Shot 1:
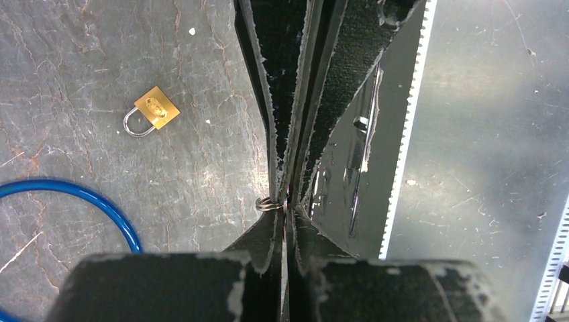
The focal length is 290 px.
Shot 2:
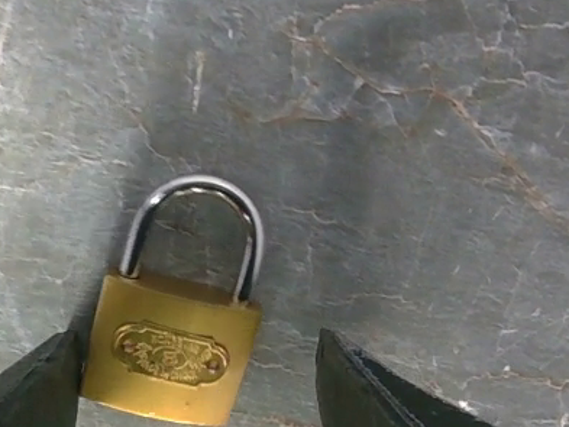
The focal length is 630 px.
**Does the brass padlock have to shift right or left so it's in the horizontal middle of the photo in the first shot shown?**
right

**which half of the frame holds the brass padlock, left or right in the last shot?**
left

